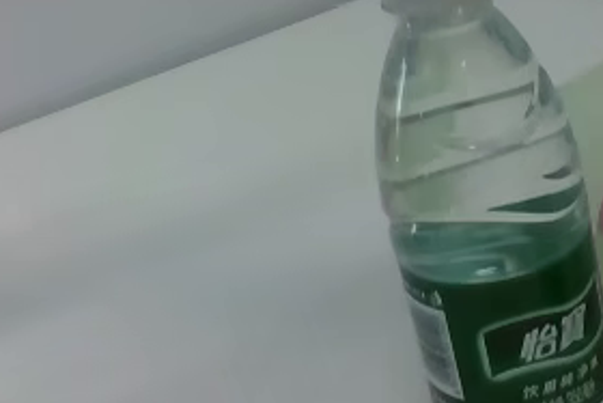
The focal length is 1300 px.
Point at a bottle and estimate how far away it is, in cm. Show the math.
Location: (483, 190)
Edges: (394, 244), (587, 199)
Apparent span = √((587 − 394)² + (244 − 199)²) = 198 px
Physical span ≈ 5.7 cm
Depth = focal length × physical span ÷ apparent span = 1300 × 5.7 ÷ 198 = 37.4 cm
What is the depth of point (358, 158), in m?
0.67
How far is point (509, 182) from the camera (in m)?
0.36
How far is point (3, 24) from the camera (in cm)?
83.1
